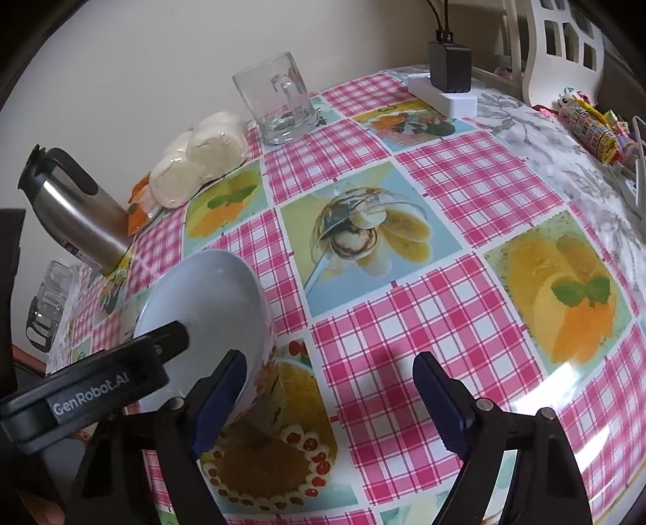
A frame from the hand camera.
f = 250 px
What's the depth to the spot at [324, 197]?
21.0 centimeters
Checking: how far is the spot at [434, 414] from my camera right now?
8.1 centimeters
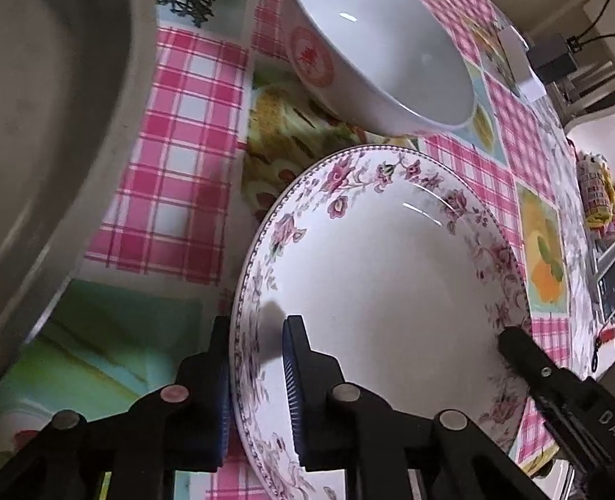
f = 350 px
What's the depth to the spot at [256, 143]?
15.1 centimeters
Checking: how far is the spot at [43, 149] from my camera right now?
9.1 centimeters
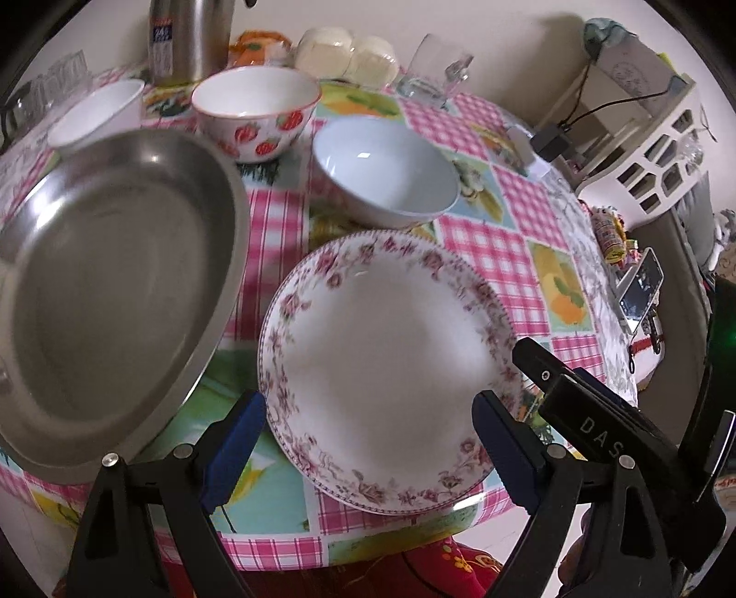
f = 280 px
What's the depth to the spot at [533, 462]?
6.2 centimeters
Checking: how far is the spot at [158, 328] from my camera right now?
12.8 centimeters
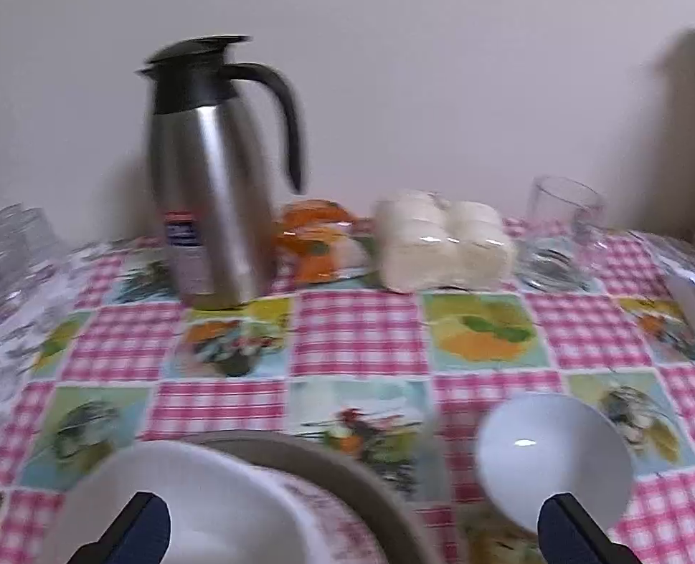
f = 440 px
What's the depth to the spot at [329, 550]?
21.4 centimeters
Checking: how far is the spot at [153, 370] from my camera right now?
38.2 centimeters
